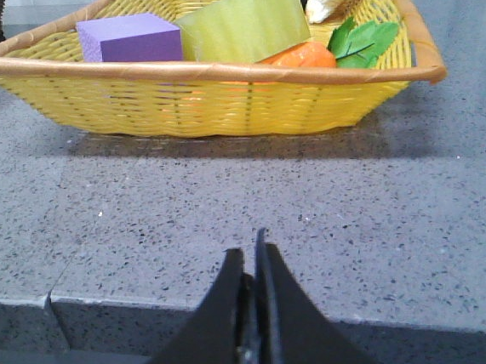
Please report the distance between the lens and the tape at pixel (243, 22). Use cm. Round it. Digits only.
29

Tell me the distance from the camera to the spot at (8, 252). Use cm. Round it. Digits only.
22

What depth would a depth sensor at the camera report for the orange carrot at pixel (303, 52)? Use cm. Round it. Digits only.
31

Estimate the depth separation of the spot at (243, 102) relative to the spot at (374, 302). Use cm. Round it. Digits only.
9

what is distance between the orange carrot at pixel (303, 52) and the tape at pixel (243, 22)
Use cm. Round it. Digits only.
5

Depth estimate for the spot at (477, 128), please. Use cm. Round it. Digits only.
29

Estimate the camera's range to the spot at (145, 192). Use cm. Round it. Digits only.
25

